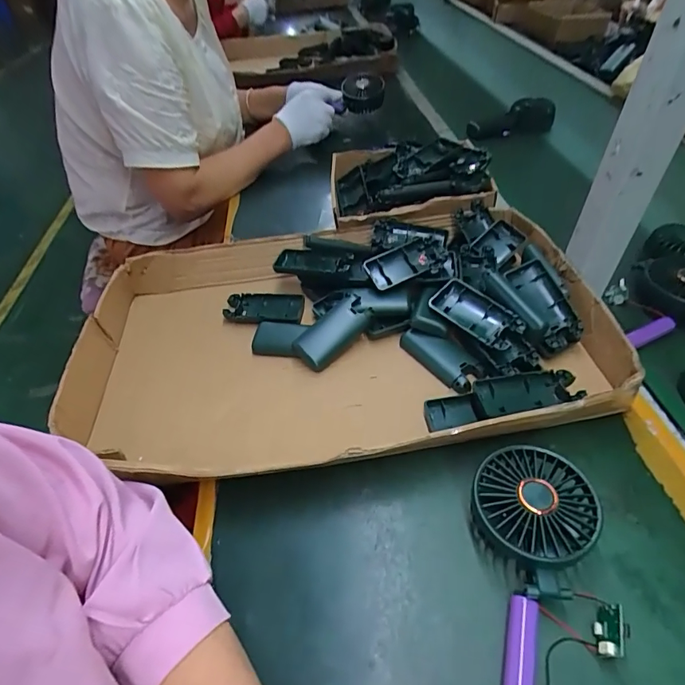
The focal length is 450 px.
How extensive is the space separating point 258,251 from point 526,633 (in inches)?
18.76

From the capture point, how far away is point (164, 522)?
1.026 ft

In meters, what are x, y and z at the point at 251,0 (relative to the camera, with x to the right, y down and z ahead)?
(-0.309, -1.160, 1.511)

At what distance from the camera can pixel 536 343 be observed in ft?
1.457

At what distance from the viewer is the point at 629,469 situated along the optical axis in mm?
377

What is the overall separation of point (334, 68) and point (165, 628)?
1153 millimetres

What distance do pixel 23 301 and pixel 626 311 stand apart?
1.780m

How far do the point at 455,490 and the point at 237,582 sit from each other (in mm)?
189

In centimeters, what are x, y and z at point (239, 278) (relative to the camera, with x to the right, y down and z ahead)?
(-13.5, -8.4, 58.3)

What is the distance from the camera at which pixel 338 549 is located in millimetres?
354

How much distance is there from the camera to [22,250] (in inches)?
67.79

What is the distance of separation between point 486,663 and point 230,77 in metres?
0.937

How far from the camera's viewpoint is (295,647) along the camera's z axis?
0.311 metres

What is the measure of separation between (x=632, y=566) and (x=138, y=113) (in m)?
0.765

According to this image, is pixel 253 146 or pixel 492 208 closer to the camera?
pixel 492 208

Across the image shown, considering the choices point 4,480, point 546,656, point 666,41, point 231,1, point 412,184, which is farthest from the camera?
point 231,1

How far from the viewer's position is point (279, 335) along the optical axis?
0.499m

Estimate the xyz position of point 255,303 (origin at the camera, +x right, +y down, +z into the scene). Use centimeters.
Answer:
(-10.7, -4.7, 54.7)

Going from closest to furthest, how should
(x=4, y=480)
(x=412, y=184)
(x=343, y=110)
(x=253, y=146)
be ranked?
(x=4, y=480)
(x=412, y=184)
(x=253, y=146)
(x=343, y=110)

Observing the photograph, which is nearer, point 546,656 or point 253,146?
point 546,656

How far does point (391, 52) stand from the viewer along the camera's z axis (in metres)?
1.064

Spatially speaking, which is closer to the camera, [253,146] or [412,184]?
[412,184]

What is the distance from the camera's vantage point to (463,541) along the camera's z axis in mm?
351
